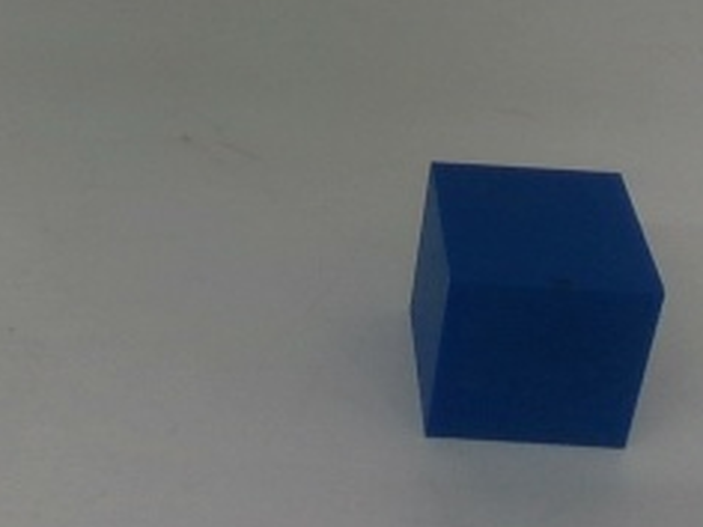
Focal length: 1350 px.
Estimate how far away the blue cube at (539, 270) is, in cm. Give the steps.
Real size ≈ 6.9 cm
Endpoints: (529, 440), (545, 170)
Size in pixels = √((545 − 529)² + (440 − 170)²) = 270 px
Depth = focal length × real size / size in pixels = 1350 × 6.9 / 270 = 34.5 cm
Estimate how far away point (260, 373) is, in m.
0.36
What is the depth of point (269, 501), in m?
0.32
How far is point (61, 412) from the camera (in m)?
0.34
